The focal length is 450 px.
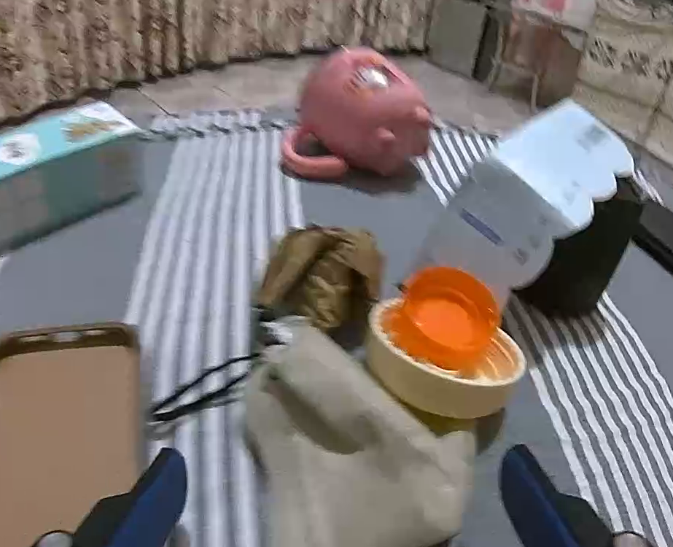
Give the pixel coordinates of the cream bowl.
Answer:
[448, 378]

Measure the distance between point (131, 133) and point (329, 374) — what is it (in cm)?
19.9

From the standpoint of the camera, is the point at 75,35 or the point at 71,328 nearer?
the point at 71,328

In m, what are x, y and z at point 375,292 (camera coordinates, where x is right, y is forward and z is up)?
(0.015, 0.179, -0.008)

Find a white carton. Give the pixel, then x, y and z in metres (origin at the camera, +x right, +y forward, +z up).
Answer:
(531, 206), at (0.081, 0.175, 0.030)

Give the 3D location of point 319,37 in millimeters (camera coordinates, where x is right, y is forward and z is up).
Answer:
(-104, 2403, 1400)

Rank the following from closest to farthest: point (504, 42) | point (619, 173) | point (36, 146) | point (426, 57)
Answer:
point (619, 173) < point (36, 146) < point (504, 42) < point (426, 57)

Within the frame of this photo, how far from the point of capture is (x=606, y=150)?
192 mm

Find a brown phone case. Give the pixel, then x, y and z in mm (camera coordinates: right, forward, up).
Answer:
(50, 432), at (-105, 132, -54)

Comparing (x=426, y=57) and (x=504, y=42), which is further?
(x=426, y=57)

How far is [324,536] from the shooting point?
0.115 m

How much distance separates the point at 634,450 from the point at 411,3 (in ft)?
9.814

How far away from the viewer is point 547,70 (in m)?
2.243

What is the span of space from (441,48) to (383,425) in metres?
2.970

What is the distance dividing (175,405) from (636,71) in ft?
7.331

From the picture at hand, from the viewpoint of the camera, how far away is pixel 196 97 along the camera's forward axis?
180.8 cm

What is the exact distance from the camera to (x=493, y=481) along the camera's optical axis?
0.143 metres

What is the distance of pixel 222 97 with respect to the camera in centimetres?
181.1

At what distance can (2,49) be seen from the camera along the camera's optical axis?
1.371 m

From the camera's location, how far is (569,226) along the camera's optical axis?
16.3cm

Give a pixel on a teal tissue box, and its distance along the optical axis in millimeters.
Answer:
(50, 188), 219 millimeters

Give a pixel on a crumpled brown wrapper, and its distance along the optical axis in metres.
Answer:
(324, 272), 0.174 metres

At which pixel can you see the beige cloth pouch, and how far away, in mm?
(353, 469), 128 mm
